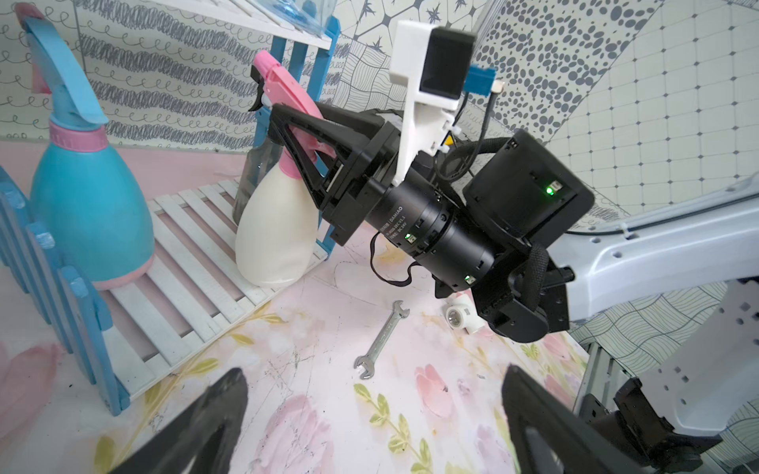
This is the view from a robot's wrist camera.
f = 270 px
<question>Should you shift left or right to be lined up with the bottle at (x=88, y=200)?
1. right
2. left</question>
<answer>2</answer>
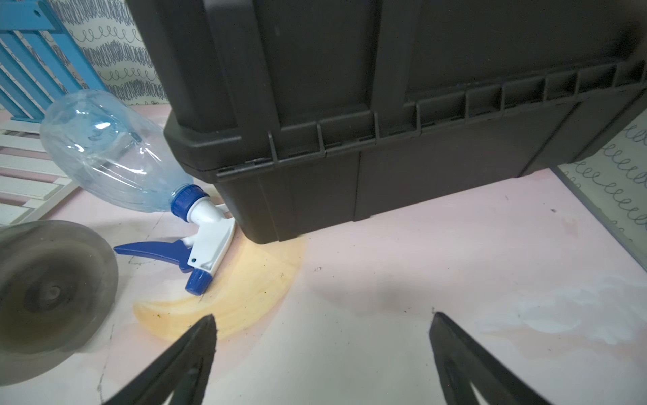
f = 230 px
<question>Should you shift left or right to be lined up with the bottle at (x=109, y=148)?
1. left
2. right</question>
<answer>1</answer>
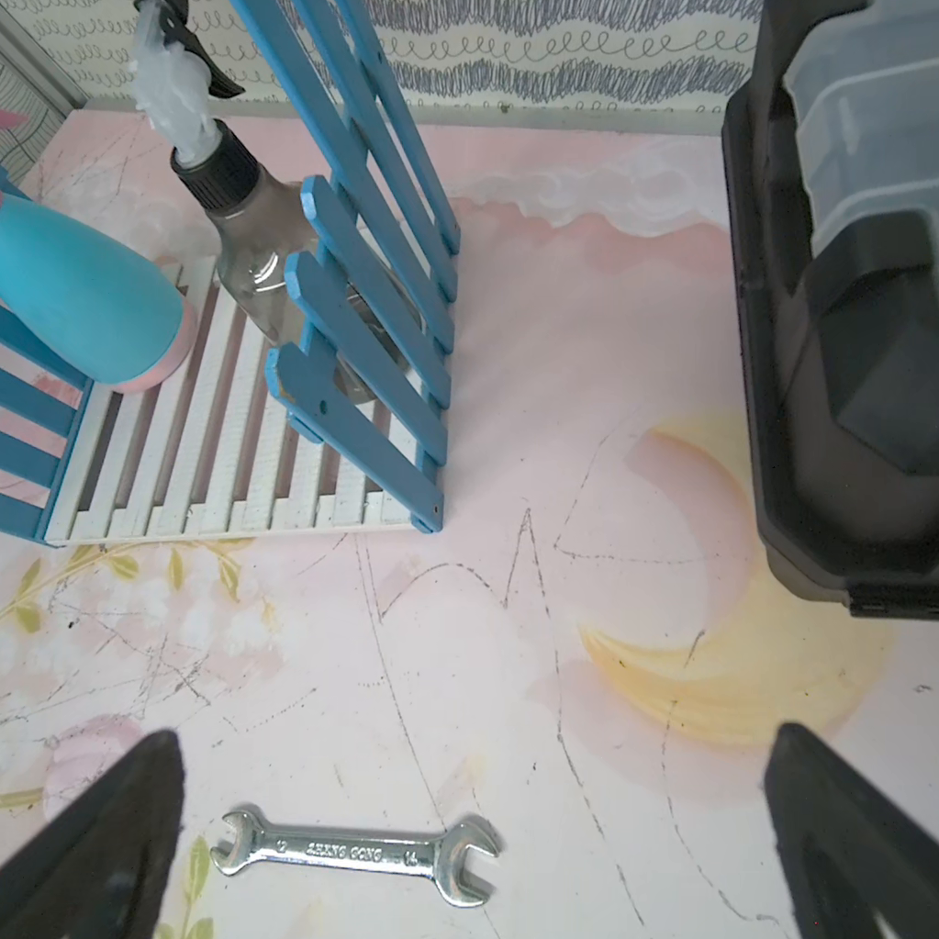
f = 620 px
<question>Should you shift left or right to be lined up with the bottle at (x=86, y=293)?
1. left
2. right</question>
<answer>1</answer>
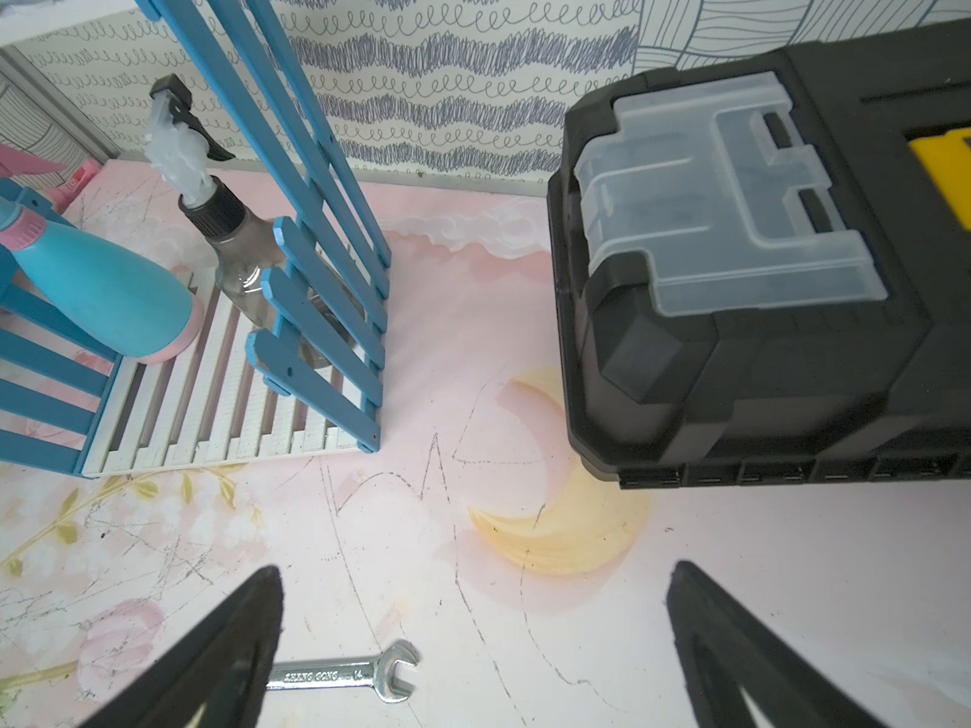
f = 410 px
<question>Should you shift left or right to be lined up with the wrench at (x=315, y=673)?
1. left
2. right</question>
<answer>1</answer>
